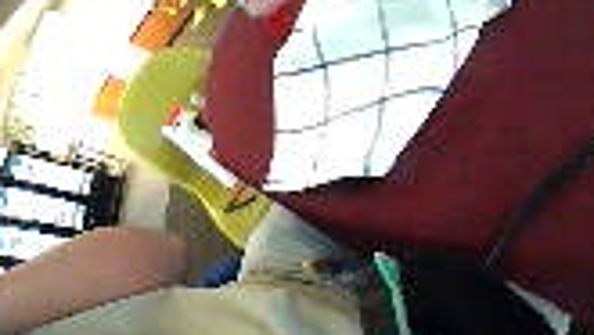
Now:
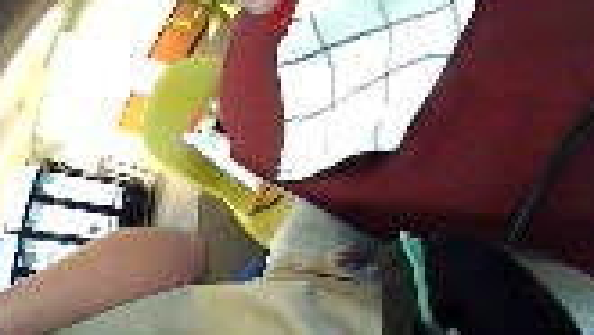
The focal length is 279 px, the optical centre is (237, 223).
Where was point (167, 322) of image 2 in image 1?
[150, 325]
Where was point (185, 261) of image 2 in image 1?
[162, 261]
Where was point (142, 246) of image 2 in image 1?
[118, 245]
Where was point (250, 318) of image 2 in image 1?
[231, 323]
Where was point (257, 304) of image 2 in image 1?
[237, 309]
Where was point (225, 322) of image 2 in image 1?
[204, 325]
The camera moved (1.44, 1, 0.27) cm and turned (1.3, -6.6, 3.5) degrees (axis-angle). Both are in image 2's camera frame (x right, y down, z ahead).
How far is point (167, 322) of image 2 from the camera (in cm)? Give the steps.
Same point in image 1: (150, 325)
Lens distortion: too large to triangulate
Estimated depth ≈ 23.6 cm
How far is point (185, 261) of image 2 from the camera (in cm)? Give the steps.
Same point in image 1: (162, 261)
Lens distortion: small
Corrected for the turn = (162, 261) rotated by (-1.3, 6.6, -3.5) degrees = (198, 270)
Disparity in x = 198 − 185 = 13 px
Pixels from centre = 198 − 237 = -39 px
Depth = (focal length × move right − pixels from centre × move ahead) / disparity = (279 × 1.44 − (-39) × 0.27) / 13 = (401.76 − (-10.53)) / 13 = 412.29 / 13 = 31.7 cm
